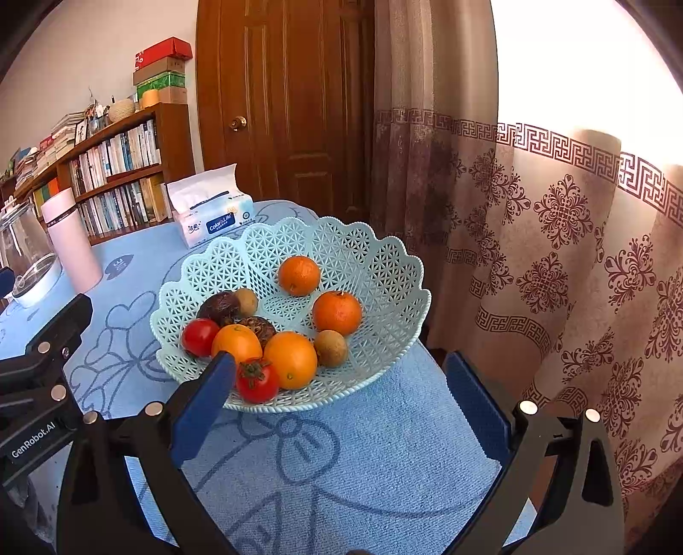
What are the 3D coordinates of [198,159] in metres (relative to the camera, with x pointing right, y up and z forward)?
(-0.661, 0.570, 1.018)

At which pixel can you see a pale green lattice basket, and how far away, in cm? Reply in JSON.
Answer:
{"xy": [384, 273], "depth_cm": 23.7}

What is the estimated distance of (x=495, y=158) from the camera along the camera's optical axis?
47.1 centimetres

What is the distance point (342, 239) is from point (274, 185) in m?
0.990

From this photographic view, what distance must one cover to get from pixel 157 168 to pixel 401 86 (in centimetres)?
96.3

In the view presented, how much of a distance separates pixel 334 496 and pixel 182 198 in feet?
1.432

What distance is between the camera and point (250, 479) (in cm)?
11.7

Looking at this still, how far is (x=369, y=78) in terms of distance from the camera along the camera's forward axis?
0.883 meters

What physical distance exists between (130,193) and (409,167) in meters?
1.213

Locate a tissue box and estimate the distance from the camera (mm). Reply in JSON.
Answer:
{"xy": [211, 217], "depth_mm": 365}

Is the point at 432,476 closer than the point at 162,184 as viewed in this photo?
Yes

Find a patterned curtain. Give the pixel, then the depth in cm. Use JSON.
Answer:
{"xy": [555, 213], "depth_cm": 35.8}

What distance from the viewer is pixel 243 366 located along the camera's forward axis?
0.133 metres

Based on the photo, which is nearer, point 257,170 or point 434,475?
point 434,475

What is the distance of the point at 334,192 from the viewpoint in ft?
3.846

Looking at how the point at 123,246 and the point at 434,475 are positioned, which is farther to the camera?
the point at 123,246

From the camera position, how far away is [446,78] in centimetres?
53.9

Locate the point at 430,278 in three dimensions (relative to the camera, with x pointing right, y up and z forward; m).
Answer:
(0.329, 0.006, 0.910)

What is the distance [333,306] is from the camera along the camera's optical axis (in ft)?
0.650

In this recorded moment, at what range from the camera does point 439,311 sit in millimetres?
890
